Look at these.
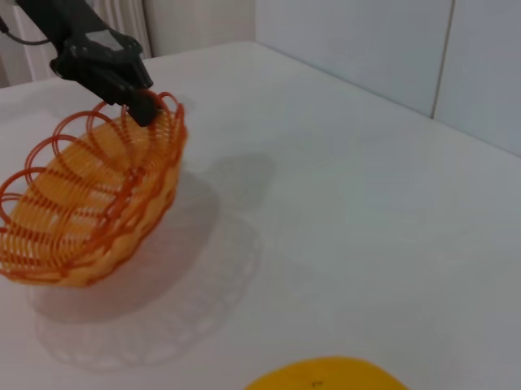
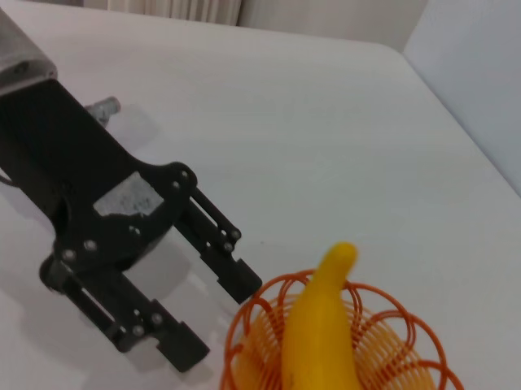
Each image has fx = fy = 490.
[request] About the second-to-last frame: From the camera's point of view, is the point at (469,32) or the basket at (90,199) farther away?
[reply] I'd go with the point at (469,32).
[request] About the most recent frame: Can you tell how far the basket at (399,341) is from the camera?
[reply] It's 26.5 cm away.
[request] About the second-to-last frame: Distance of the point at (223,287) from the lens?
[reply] Somewhere near 33.1 cm.
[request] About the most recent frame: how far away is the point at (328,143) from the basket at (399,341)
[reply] Approximately 21.3 cm.
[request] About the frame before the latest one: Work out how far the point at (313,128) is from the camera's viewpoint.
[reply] It's about 53.5 cm away.
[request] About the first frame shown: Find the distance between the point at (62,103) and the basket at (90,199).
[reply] Close to 30.8 cm.
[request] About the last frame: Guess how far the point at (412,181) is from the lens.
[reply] Looks like 42.9 cm.
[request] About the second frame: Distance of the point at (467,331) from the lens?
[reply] I'd estimate 32.8 cm.
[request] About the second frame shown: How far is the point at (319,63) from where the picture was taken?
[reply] Estimated at 53.8 cm.
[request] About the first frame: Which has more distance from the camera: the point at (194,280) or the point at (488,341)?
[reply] It would be the point at (194,280).
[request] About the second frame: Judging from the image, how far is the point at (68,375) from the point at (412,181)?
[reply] My estimate is 30.8 cm.
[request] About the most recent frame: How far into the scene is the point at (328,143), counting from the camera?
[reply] Depth: 43.7 cm.
